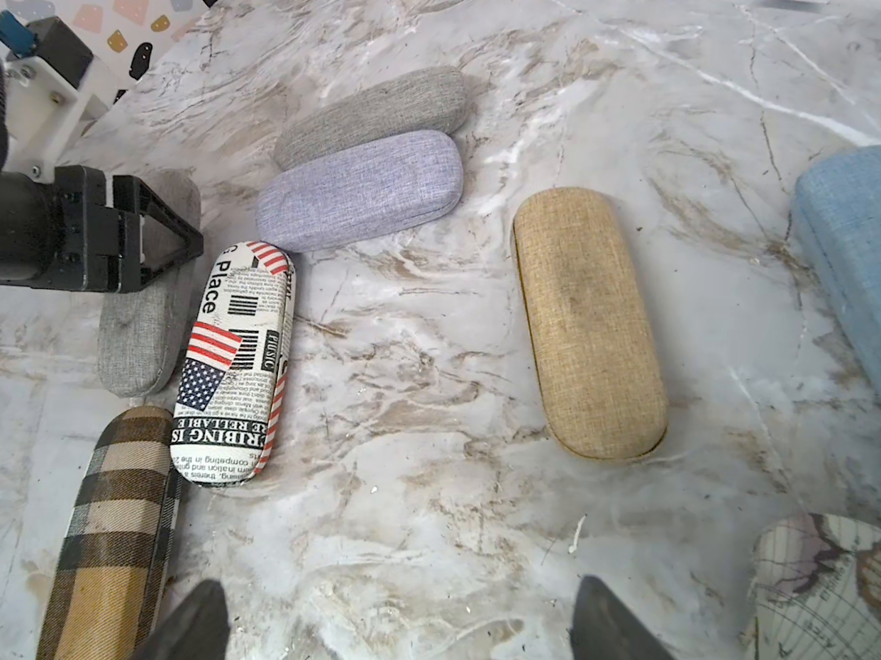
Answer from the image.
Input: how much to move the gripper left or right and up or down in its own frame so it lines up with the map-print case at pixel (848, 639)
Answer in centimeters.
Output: The alignment correction needed for the map-print case at pixel (848, 639) in the gripper's own frame is 16 cm to the right and 8 cm down.
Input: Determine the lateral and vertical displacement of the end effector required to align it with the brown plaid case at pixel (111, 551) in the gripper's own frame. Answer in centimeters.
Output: Aligning the claw with the brown plaid case at pixel (111, 551) in the gripper's frame takes 16 cm to the left and 13 cm down.
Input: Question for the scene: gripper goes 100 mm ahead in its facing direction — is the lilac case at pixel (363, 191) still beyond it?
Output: yep
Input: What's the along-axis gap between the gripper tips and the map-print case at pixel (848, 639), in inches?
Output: Approx. 2 in.
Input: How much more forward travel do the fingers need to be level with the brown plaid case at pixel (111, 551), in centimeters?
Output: 12 cm ahead.
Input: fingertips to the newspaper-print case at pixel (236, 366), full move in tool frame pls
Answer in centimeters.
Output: Shift 11 cm to the left, 7 cm down and 20 cm forward.
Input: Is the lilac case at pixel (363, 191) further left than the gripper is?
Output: yep
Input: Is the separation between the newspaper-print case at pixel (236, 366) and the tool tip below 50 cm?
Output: yep
